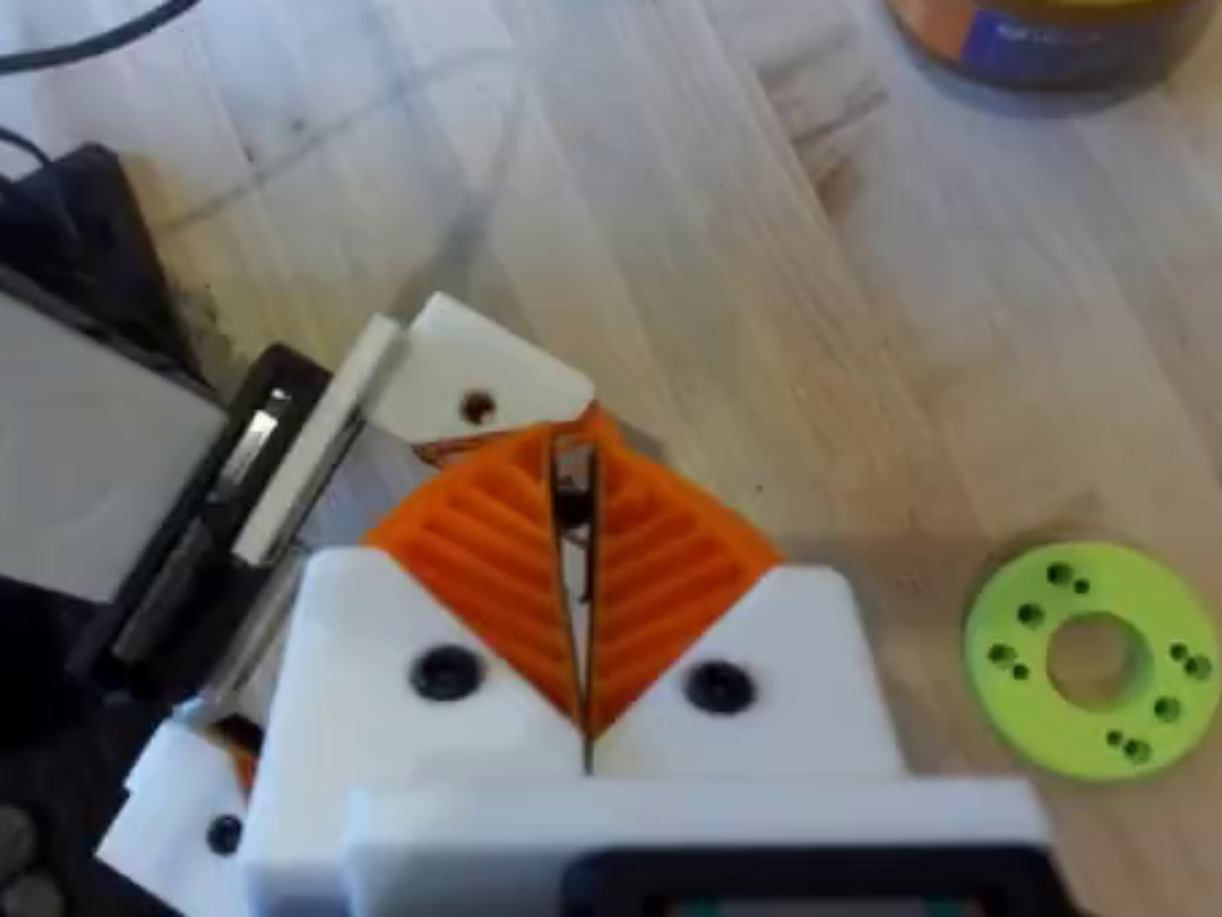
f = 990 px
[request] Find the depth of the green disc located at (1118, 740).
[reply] The z-distance from the camera to the green disc located at (1118, 740) is 371 millimetres.
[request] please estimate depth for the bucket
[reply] The bucket sits 353 millimetres from the camera.
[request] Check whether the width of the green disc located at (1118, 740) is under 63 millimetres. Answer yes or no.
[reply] no
